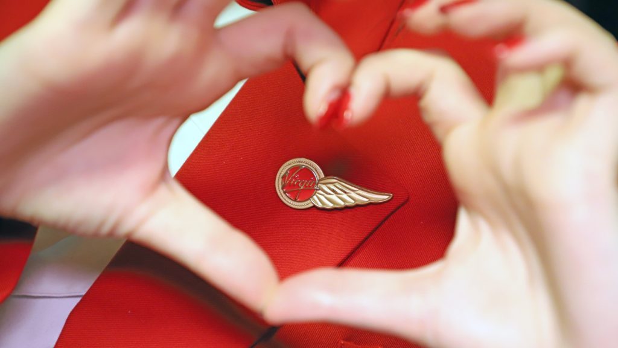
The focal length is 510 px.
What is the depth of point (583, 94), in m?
0.13
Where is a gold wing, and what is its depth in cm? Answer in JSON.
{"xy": [344, 194], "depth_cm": 20.5}
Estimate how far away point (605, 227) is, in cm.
12.2
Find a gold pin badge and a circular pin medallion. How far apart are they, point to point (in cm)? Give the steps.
Gold pin badge: at (320, 188), depth ≈ 20.8 cm
Circular pin medallion: at (299, 182), depth ≈ 21.1 cm
Difference across the image ≈ 0.9 cm
Depth difference = 21.1 - 20.8 = 0.3 cm
Straight-line distance = √(difference across the image² + depth difference²) = √(0.9² + 0.3²) = 0.9 cm
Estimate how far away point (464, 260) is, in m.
0.15
